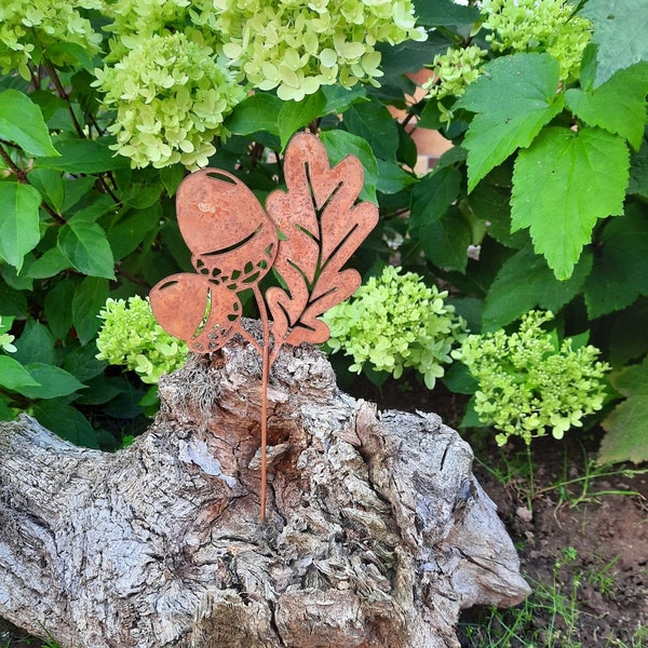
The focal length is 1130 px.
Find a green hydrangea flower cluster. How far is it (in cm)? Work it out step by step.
Pixel: (532, 379)
Opposite edges: (453, 356), (604, 396)
Size in pixels = √((604 - 453)² + (396 - 356)²) = 156 px
Actual size ≈ 13.1 cm
Depth = focal length × actual size / size in pixels = 1130 × 13.1 / 156 = 94.9 cm
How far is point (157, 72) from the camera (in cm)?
83.4
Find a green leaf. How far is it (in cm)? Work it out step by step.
Pixel: (568, 190)
Opposite edges: (540, 253), (595, 129)
Size in pixels = √((595 - 540)² + (253 - 129)²) = 136 px
Actual size ≈ 10.4 cm
Depth = focal length × actual size / size in pixels = 1130 × 10.4 / 136 = 86.4 cm
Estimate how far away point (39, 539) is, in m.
0.853
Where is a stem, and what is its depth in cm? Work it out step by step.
Pixel: (264, 394)
Opposite edges: (255, 284), (264, 522)
Size in pixels = √((264 - 255)² + (522 - 284)²) = 238 px
Actual size ≈ 17.3 cm
Depth = focal length × actual size / size in pixels = 1130 × 17.3 / 238 = 82.1 cm
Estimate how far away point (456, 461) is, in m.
0.871
